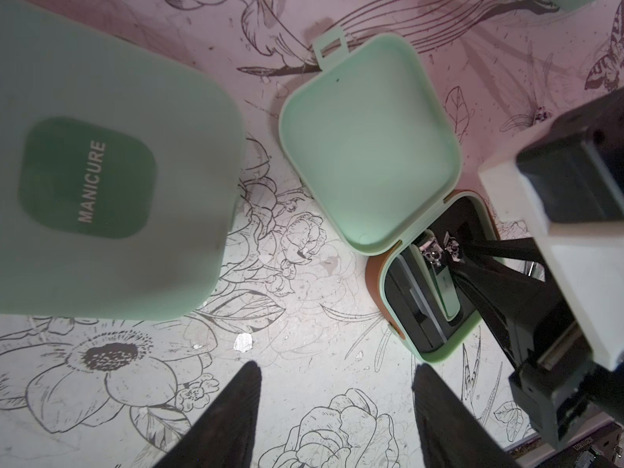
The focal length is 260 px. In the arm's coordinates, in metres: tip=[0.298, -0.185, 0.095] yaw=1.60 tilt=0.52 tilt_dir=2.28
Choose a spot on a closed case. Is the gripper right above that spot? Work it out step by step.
Closed case: pixel (100, 122)
Where the gripper would land: (286, 294)
Error right in the image ≈ -0.076 m
Error up in the image ≈ 0.088 m
Image right, in the arm's axes = (cos(yaw), sin(yaw)) = (cos(1.60), sin(1.60)) = (-0.029, 1.000)
Image up, in the arm's axes = (-sin(yaw), cos(yaw)) = (-1.000, -0.029)
Move = error right × image right + error up × image up = -0.076 × (-0.029, 1.000) + 0.088 × (-1.000, -0.029) = (-0.086, -0.079) m
Goal = tip + move = (0.298, -0.185) + (-0.086, -0.079) = (0.212, -0.264) m
Distance to move = √((-0.086)² + (-0.079)²) = 0.117 m
Lined up (within 0.02 m)? 0.117 ≥ 0.02, so no
